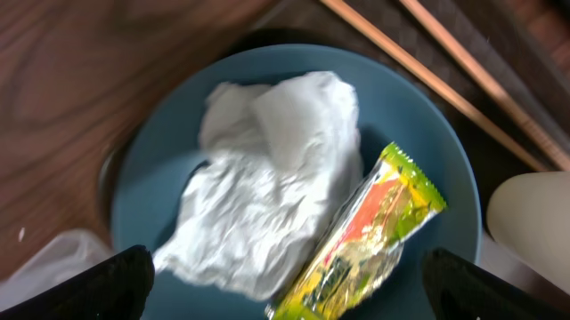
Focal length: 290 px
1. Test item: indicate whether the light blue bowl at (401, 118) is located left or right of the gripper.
Right.
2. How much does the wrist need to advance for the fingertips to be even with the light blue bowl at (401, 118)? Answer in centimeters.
~9.4 cm.
